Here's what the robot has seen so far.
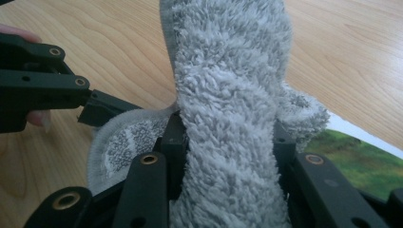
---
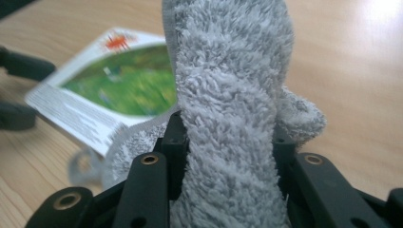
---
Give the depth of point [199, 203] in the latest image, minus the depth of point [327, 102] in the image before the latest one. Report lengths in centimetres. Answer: -8.4cm
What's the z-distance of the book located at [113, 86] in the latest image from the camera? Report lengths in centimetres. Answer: roughly 18.0cm
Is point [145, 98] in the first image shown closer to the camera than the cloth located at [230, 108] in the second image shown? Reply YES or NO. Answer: NO
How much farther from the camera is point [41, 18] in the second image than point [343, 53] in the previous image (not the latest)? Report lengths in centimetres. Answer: 16.5cm
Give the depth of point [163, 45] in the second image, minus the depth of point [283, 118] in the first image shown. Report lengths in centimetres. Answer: 10.2cm
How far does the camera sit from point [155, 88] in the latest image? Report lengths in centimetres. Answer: roughly 16.6cm
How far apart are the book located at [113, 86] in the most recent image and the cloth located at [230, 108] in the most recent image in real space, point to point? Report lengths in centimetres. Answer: roughly 14.0cm
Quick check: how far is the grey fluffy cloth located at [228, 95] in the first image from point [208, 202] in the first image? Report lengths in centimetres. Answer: roughly 3.6cm
